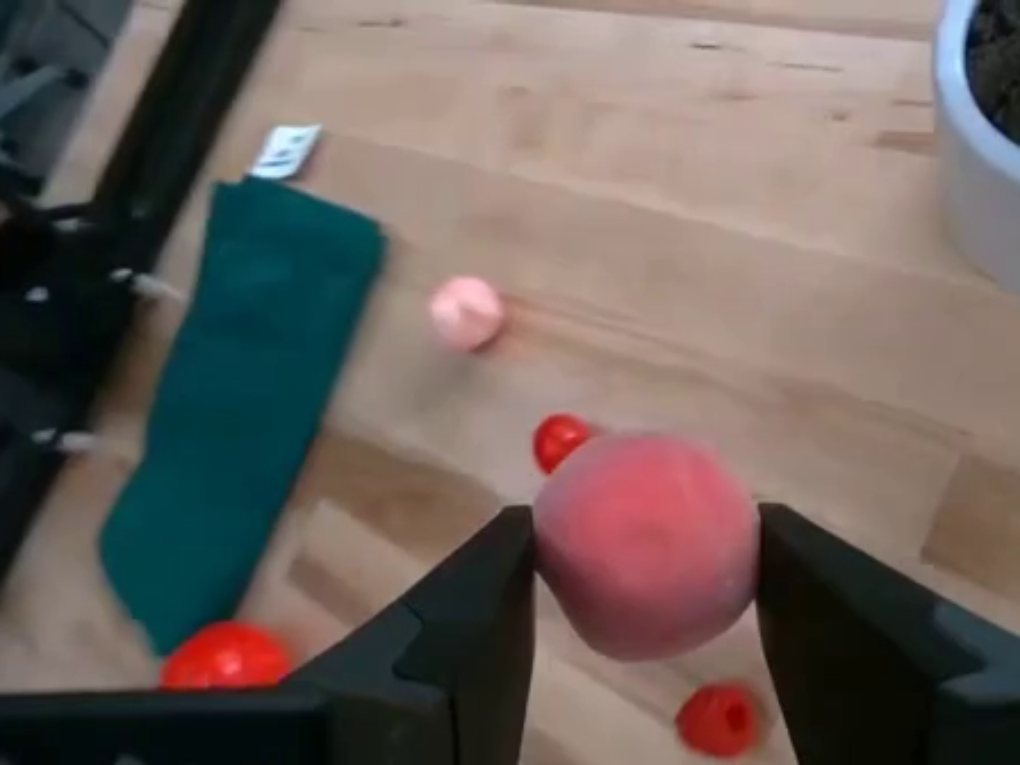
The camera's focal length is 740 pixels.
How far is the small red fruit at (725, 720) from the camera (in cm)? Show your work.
Real size ~ 2.6 cm
Endpoints: (677, 720), (759, 720)
Size in the image = 759 - 677 = 82 px
Distance from the camera = focal length * real size / size in the image = 740 * 2.6 / 82 = 23.5 cm
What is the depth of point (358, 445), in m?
0.354
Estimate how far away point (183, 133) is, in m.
0.465
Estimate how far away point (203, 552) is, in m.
0.369
